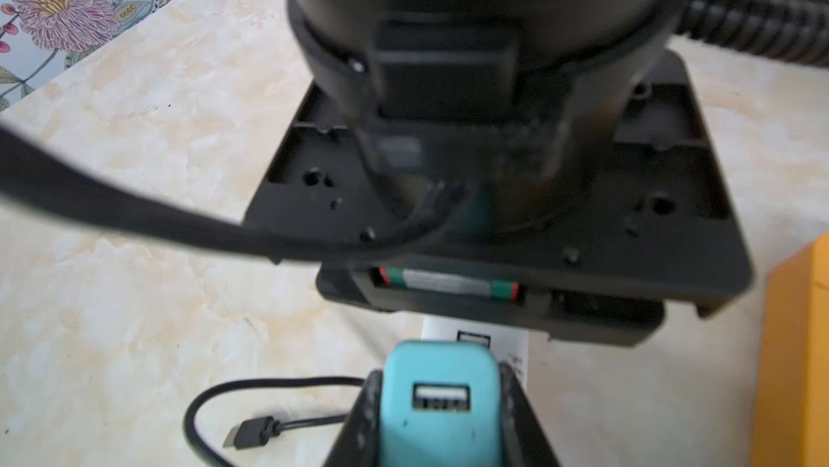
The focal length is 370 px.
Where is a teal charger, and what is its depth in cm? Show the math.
Position in the image: (440, 391)
Edges: (379, 435), (500, 429)
Apparent span = √((500 − 379)² + (435 − 429)²) = 121 px
True span ≈ 2.5 cm
Distance = focal length × true span ÷ apparent span = 370 × 2.5 ÷ 121 = 7.6 cm
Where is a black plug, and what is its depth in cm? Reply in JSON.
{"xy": [251, 435], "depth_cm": 15.6}
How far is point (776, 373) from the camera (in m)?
0.123
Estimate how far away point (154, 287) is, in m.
0.210
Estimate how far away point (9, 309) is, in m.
0.222
